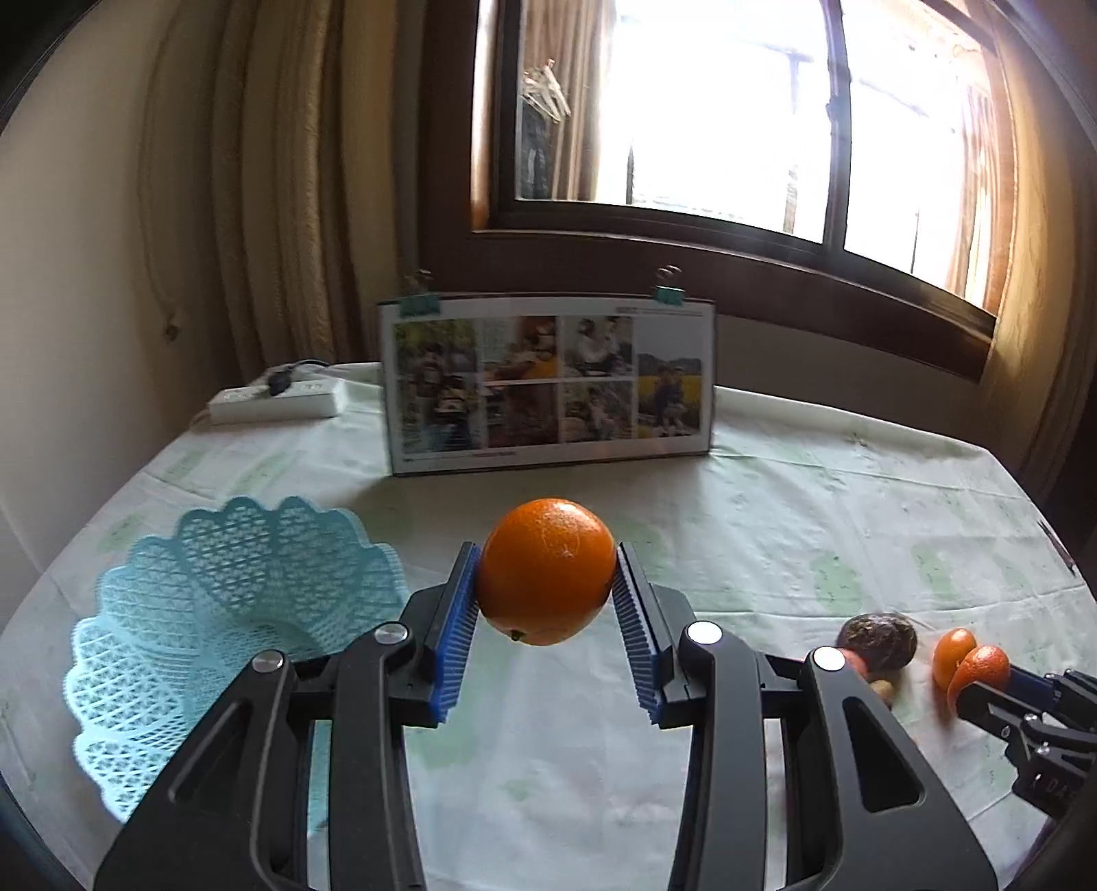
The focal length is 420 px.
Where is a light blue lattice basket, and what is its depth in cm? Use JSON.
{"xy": [227, 617], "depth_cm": 19.3}
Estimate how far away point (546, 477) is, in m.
0.346
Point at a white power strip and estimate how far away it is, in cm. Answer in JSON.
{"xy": [275, 401], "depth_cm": 40.4}
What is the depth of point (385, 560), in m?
0.186
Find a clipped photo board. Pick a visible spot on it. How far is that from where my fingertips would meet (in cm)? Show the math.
Where the fingertips would meet: at (543, 559), depth ~ 13.1 cm
Clipped photo board: at (549, 384), depth ~ 34.1 cm
Forward = object depth - fingertip depth = 34.1 - 13.1 = 21.0 cm
Right of the fingertips ~ 0.4 cm
Down from the fingertips ~ -8.7 cm
Total distance = sqrt(forward**2 + right**2 + down**2) = sqrt(21.0**2 + 0.4**2 + (-8.7)**2) = 22.7 cm
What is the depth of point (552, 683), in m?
0.191
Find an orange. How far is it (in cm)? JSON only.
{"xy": [547, 571], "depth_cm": 9.6}
